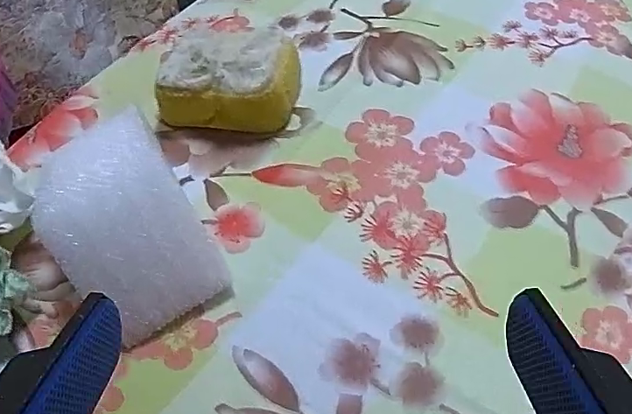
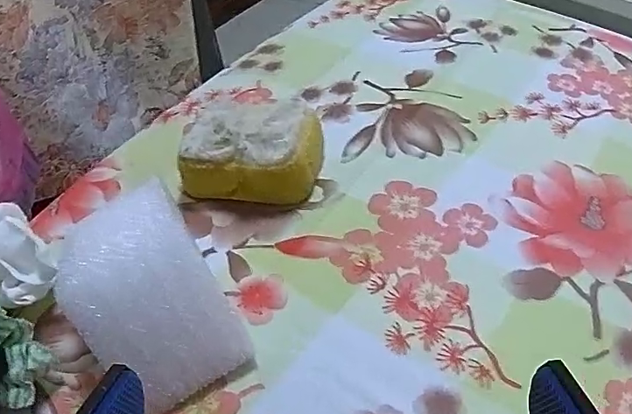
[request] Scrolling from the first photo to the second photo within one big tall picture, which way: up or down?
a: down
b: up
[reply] b
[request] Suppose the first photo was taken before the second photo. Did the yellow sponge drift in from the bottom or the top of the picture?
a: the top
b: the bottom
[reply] a
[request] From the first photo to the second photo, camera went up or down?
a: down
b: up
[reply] b
